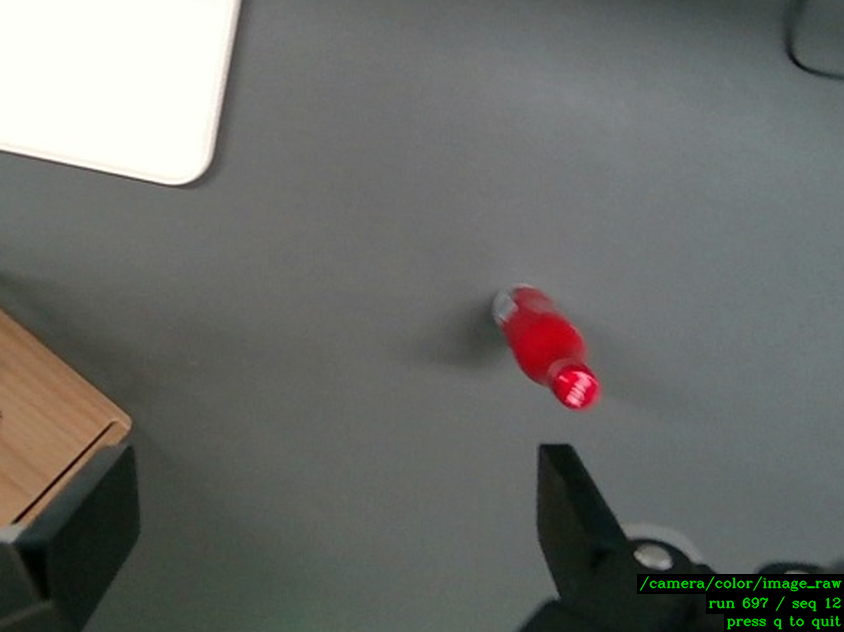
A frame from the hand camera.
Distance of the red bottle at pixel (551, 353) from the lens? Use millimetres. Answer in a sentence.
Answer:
From where the picture was taken, the red bottle at pixel (551, 353) is about 472 mm away.
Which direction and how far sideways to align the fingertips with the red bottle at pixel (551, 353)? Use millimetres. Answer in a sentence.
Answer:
Relative to the jaws, the side-to-side position of the red bottle at pixel (551, 353) is 131 mm right.
